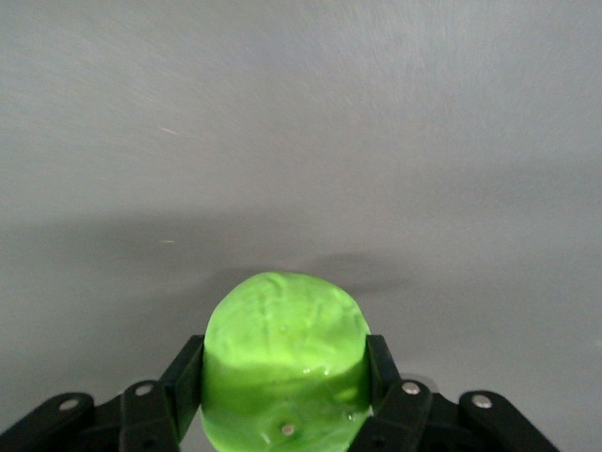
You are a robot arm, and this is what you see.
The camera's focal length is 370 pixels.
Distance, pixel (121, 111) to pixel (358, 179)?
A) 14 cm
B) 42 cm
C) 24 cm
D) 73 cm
A

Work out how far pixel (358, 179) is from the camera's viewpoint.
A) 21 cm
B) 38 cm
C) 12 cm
A

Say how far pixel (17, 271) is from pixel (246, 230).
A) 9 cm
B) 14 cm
B

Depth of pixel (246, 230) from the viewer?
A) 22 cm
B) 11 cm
A

